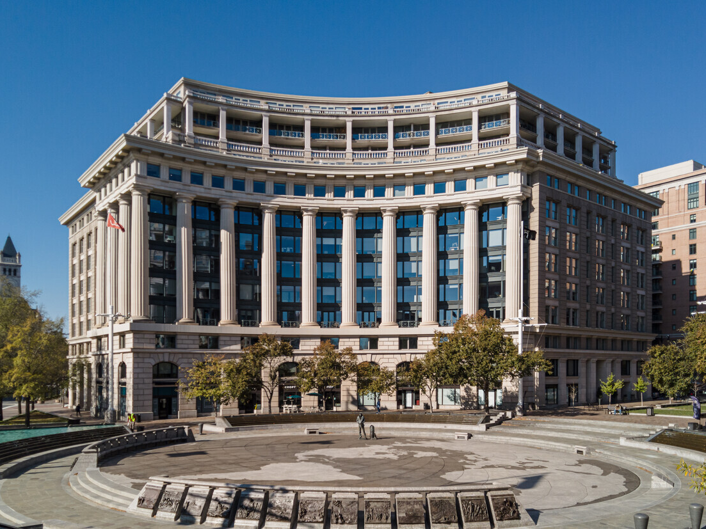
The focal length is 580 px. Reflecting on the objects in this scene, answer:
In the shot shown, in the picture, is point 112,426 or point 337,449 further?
point 112,426

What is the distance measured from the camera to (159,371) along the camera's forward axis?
63302mm

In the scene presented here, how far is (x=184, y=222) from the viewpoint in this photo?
2627 inches

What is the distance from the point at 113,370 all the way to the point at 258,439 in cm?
2758

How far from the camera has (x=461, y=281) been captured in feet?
236

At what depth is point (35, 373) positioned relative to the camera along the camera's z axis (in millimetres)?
58652

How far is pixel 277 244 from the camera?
242ft

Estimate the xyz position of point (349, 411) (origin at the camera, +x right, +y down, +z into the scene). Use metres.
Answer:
(-0.41, 15.67, 61.63)

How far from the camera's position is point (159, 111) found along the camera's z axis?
74.7 metres

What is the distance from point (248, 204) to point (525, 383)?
39208mm

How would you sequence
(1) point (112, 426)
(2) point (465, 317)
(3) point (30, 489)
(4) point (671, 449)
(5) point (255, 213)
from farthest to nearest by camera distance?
(5) point (255, 213) → (2) point (465, 317) → (1) point (112, 426) → (4) point (671, 449) → (3) point (30, 489)

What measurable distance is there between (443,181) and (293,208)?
63.1ft

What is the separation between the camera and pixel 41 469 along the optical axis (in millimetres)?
30793

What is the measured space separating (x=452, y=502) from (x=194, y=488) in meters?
9.03

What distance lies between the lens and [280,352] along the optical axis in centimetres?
6065

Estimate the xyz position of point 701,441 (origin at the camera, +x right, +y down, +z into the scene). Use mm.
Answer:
(20850, 10575, 34763)

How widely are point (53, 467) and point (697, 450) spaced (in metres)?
36.9

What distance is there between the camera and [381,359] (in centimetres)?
7096

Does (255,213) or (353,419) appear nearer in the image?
(353,419)

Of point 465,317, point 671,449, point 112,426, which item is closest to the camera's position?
point 671,449

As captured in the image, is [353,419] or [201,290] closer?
[353,419]

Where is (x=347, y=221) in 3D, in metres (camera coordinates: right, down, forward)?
(-0.74, -5.46, 73.56)

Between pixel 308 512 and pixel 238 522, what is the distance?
8.01 ft
